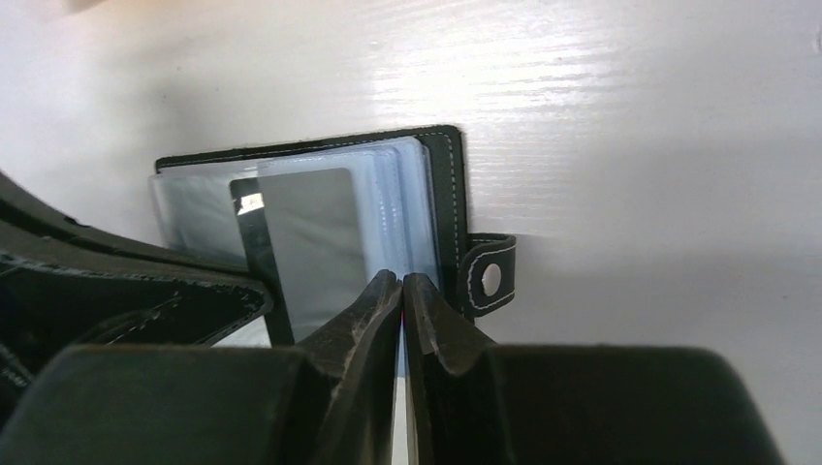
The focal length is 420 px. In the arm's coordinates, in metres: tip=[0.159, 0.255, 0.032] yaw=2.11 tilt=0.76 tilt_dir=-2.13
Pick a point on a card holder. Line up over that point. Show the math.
Card holder: at (411, 207)
Going straight down, the gripper lands at: (400, 281)
Error right in the picture ≈ -0.002 m
Error up in the picture ≈ 0.024 m
Picture right, in the arm's axes = (cos(yaw), sin(yaw)) = (cos(2.11), sin(2.11)) = (-0.513, 0.858)
Picture up, in the arm's axes = (-sin(yaw), cos(yaw)) = (-0.858, -0.513)
Move = error right × picture right + error up × picture up = -0.002 × (-0.513, 0.858) + 0.024 × (-0.858, -0.513) = (-0.020, -0.014) m
Target = tip + move = (0.159, 0.255) + (-0.020, -0.014) = (0.139, 0.241) m
Length of the move = √((-0.020)² + (-0.014)²) = 0.024 m
Lined up before the move (within 0.02 m)? 0.024 ≥ 0.02, so no
